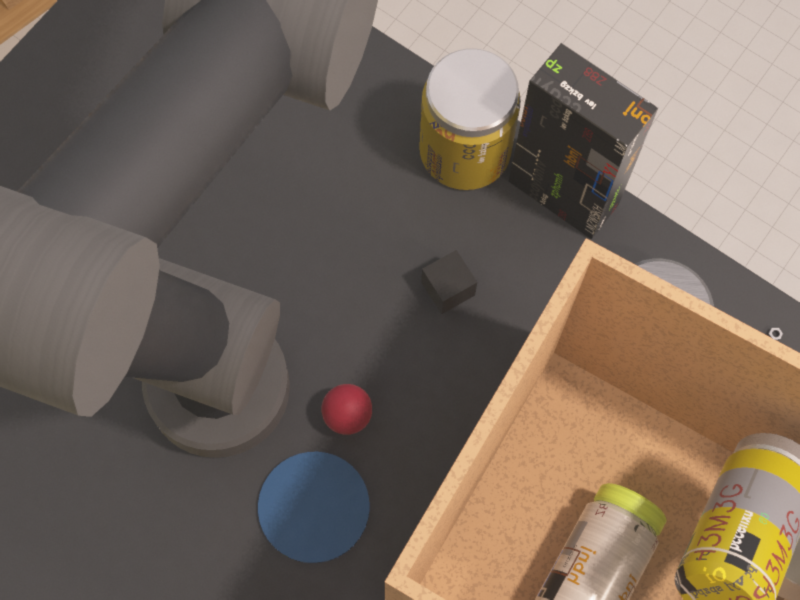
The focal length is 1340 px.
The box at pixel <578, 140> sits ninety-nine centimetres from the camera.
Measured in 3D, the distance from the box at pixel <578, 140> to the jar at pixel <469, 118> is nine centimetres.
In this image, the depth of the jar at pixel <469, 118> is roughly one hundred three centimetres.
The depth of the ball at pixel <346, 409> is one hundred three centimetres.
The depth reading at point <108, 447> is one hundred six centimetres.
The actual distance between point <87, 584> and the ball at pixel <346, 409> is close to twenty-four centimetres.
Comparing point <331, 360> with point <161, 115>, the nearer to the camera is point <161, 115>.
